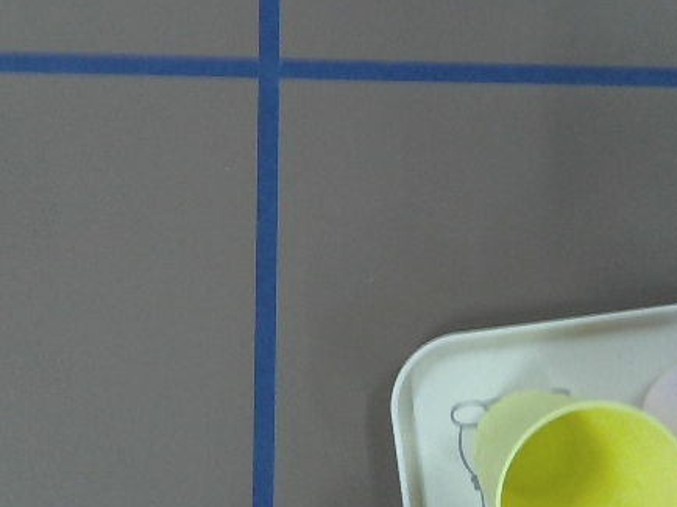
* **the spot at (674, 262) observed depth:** 13 inches
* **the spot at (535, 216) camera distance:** 13 inches
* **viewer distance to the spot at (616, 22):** 13 inches
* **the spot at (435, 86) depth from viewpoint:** 13 inches
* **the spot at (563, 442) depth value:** 13 inches
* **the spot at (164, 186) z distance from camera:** 13 inches
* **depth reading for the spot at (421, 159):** 13 inches
